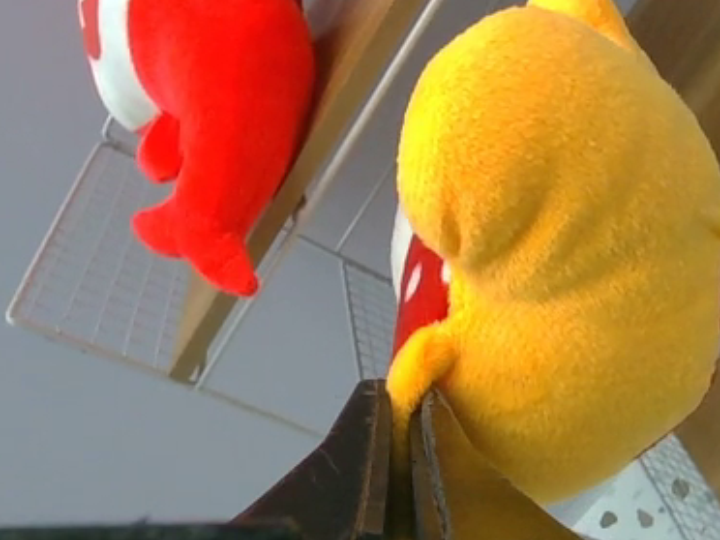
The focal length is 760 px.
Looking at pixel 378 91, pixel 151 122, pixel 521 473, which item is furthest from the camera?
pixel 151 122

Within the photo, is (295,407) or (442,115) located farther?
(295,407)

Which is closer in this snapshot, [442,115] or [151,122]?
[442,115]

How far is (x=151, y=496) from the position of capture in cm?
61.6

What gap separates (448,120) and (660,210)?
0.039m

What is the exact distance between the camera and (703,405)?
57.1 centimetres

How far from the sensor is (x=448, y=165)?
0.121 meters

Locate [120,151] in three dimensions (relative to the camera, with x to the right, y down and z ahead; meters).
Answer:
(-0.141, -0.069, 0.463)

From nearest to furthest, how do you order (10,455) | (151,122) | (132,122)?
(151,122), (132,122), (10,455)

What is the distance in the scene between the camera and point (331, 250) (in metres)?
0.521

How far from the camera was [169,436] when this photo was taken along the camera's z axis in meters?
0.588

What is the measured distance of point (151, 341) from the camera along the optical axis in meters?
0.335

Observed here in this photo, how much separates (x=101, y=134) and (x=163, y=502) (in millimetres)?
307

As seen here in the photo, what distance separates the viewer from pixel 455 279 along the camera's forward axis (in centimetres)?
13.5

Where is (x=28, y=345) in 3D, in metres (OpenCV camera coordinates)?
(-0.229, 0.053, 0.538)

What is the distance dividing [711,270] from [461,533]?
0.079m

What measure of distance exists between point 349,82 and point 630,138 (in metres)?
0.157

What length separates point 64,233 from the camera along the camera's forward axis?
372 millimetres

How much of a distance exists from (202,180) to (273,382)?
0.329 metres

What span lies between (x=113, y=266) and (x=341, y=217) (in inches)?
7.42

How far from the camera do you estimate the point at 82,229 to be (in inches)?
15.06

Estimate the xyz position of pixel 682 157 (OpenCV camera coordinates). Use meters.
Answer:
(0.055, -0.019, 0.127)
